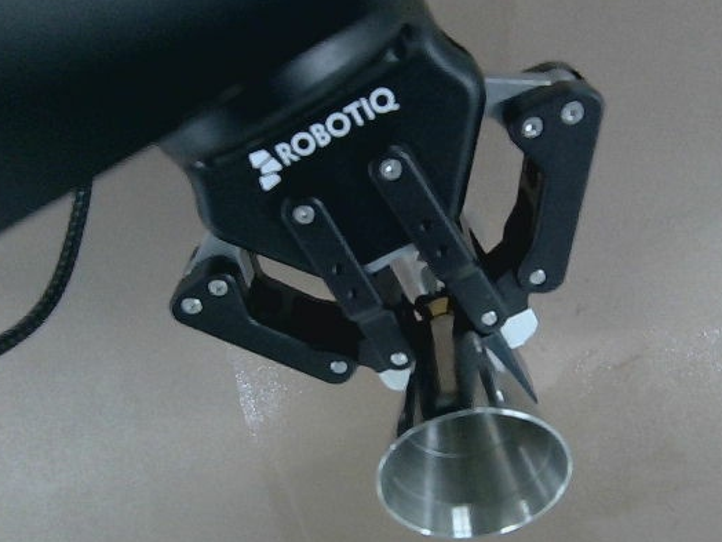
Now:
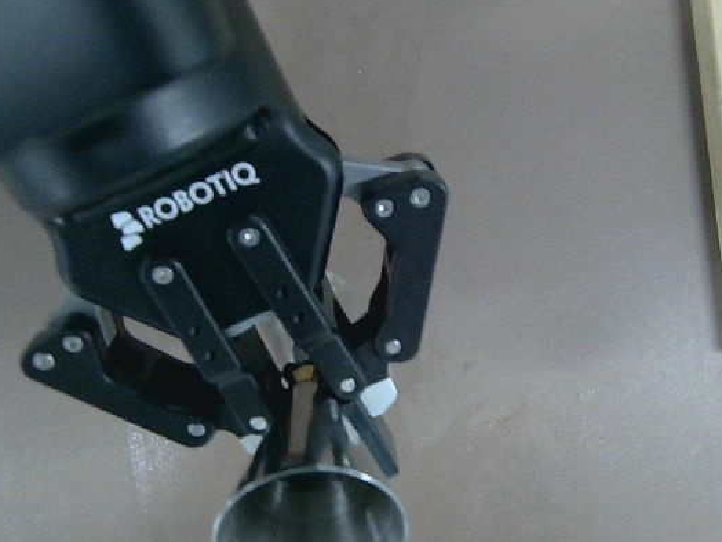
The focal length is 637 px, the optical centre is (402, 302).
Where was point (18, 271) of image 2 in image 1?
[122, 228]
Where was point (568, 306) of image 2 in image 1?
[693, 239]
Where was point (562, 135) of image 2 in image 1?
[687, 45]
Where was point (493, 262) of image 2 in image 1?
[608, 194]
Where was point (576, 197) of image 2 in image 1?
[703, 116]
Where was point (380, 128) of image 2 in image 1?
[479, 53]
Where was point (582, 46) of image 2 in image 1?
out of view
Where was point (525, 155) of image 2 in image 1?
[643, 70]
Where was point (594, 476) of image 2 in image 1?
out of view
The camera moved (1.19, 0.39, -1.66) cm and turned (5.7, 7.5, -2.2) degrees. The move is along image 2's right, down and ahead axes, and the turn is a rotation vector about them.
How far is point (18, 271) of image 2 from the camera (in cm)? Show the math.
In image 1: (122, 228)
Lens distortion: small
Without the rotation = (122, 228) rotated by (-5.7, -7.5, 2.2) degrees = (21, 276)
Disparity in y = 276 - 271 = 5 px, too small to triangulate
Depth by eye ≈ 33.5 cm
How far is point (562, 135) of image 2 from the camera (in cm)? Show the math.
In image 1: (687, 45)
Lens distortion: small
Without the rotation = (687, 45) rotated by (-5.7, -7.5, 2.2) degrees = (592, 135)
Disparity in x = 592 - 562 = 30 px
Pixels from centre = 592 - 402 = 190 px
Depth = (focal length × move right - pixels from centre × move ahead) / disparity = (637 × 1.19 - 190 × (-1.66)) / 30 = (758.03 - (-315.4)) / 30 = 1073.43 / 30 = 35.8 cm
